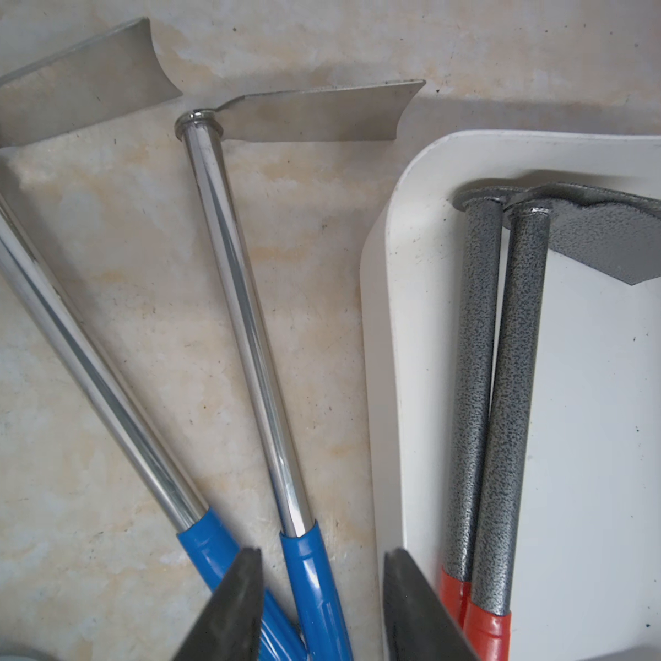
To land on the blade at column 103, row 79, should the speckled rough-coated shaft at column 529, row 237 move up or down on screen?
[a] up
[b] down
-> a
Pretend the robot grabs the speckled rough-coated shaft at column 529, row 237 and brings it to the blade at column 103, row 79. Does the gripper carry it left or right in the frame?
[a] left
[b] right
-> a
